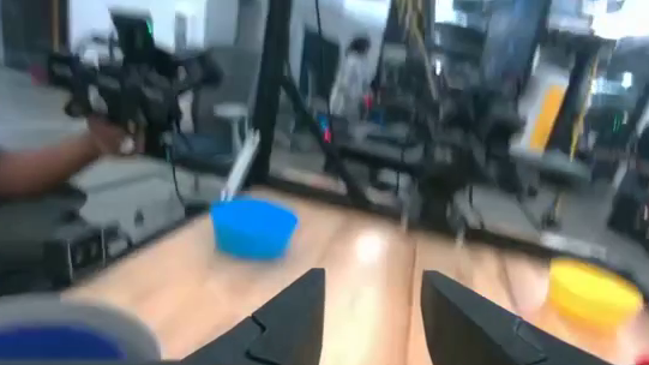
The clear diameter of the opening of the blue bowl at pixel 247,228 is 4.1 inches.
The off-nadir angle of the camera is 74 deg.
